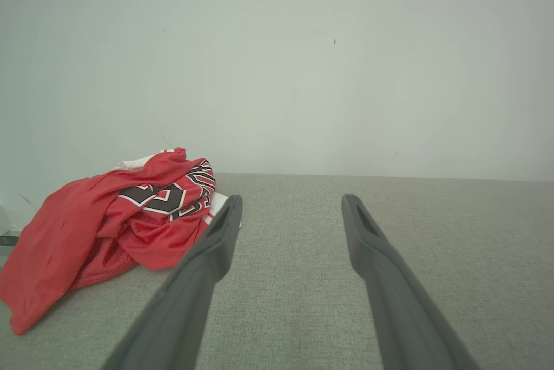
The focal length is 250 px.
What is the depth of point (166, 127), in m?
0.602
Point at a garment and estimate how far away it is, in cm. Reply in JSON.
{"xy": [88, 230], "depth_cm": 23.2}
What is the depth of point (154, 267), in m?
0.248
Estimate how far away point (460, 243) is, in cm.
29.7
